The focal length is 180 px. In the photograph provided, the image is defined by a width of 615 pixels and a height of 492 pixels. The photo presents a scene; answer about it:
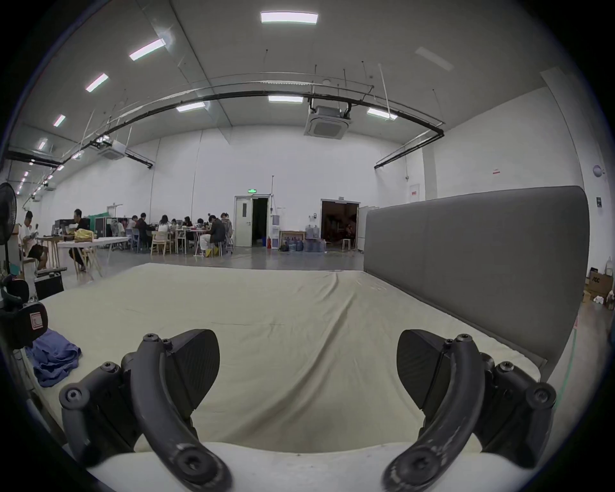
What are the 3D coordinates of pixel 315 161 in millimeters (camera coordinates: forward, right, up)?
(7049, 334, 3514)

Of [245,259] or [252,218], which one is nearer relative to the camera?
[245,259]

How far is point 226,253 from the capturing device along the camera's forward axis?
5.357m

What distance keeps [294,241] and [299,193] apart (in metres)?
1.992

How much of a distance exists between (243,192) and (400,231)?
6.934 m

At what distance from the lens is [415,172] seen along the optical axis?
6.834 meters

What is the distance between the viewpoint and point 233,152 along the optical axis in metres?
6.591

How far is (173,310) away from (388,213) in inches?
50.72

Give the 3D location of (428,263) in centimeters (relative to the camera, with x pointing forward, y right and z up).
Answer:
(73.7, 57.3, -8.4)

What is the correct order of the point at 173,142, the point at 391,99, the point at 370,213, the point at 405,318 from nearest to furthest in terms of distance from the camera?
the point at 405,318, the point at 370,213, the point at 391,99, the point at 173,142

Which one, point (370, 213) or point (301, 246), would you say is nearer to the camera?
point (370, 213)

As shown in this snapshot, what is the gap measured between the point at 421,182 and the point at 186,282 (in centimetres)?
843.0

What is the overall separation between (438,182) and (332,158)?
4.805 meters

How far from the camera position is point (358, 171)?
7286 millimetres

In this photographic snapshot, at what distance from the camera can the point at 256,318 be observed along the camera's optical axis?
0.619 m

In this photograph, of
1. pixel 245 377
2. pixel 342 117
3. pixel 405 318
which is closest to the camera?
pixel 245 377

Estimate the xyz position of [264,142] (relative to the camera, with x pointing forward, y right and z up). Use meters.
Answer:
(6.713, -1.798, 4.350)

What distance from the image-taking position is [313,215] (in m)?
7.240

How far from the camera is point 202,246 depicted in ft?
14.554

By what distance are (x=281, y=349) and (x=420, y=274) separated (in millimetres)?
737

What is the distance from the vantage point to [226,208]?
6784mm

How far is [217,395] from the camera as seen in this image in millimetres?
254

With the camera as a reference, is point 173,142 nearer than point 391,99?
No
